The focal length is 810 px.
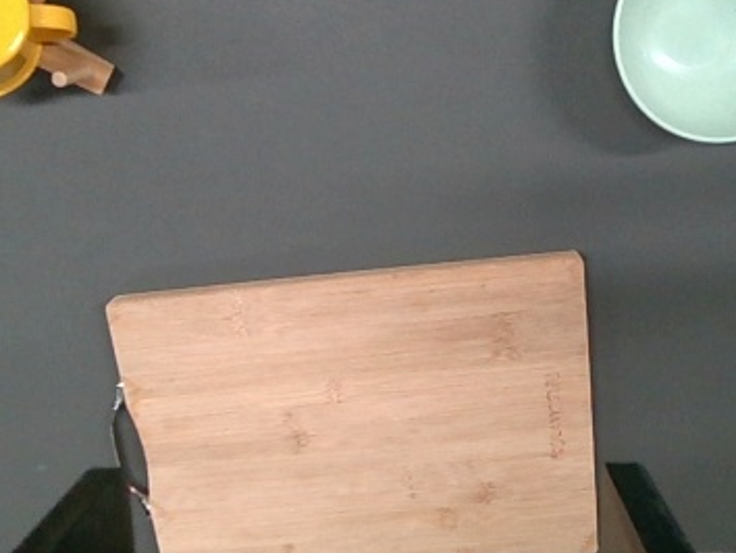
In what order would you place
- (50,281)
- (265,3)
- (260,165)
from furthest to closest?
(50,281), (260,165), (265,3)

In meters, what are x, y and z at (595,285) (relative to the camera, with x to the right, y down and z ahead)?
(0.160, 0.006, 0.561)

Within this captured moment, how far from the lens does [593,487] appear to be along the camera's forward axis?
0.598 m

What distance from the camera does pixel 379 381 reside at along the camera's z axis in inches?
22.79

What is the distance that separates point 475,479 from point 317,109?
0.291m

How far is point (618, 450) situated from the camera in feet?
1.975

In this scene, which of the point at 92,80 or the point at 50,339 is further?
the point at 50,339

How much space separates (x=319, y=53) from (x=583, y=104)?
0.583ft

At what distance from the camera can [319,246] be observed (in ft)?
1.849

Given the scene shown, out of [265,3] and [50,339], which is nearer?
[265,3]

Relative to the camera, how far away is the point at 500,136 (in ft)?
1.743

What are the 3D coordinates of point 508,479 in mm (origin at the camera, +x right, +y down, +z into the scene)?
(104, 148, 599)

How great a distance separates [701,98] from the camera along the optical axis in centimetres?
49.0

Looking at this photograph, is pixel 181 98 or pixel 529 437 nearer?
pixel 181 98

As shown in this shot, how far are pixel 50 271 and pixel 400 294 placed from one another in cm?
24.7

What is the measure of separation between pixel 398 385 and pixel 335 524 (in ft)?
0.407

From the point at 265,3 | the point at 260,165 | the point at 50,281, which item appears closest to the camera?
the point at 265,3

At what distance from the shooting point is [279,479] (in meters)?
0.610

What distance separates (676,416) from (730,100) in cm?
23.8

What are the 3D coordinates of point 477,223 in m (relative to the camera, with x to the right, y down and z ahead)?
(0.075, -0.037, 0.552)

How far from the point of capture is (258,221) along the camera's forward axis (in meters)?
0.561

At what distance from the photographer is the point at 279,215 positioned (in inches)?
21.98

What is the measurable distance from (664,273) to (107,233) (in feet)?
1.279
